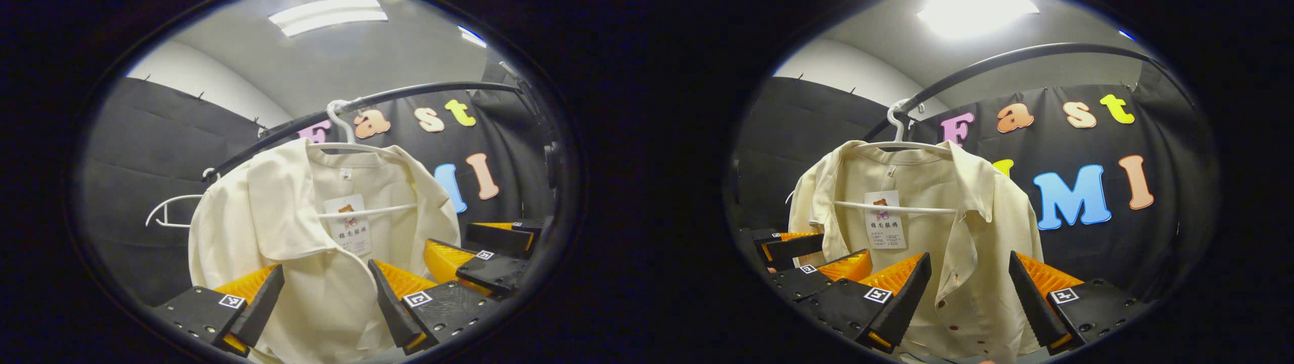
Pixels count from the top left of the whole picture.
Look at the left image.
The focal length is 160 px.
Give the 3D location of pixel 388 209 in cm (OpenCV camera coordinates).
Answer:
(9.6, 4.5, 21.9)

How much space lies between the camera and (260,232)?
0.445ft

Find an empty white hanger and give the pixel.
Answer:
(169, 214)

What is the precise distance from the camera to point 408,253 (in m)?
0.214

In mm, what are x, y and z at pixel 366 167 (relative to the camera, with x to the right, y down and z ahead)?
(60, -24, 219)

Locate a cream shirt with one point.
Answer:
[283, 222]

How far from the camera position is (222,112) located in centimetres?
101.7

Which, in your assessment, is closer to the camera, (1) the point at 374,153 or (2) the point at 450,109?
(1) the point at 374,153

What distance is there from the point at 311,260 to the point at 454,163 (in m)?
0.910

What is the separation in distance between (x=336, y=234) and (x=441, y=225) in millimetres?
158

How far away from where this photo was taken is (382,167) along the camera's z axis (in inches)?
8.71

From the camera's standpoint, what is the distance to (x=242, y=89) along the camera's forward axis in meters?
1.489

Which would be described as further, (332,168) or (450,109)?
(450,109)

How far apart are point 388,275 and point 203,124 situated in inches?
49.72

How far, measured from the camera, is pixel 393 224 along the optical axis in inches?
8.72

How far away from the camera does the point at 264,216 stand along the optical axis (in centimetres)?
13.8

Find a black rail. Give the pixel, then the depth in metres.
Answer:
(404, 93), 0.195 metres

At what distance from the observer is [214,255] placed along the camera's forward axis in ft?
0.392

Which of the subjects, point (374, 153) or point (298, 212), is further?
point (374, 153)

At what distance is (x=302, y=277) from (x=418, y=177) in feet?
0.699
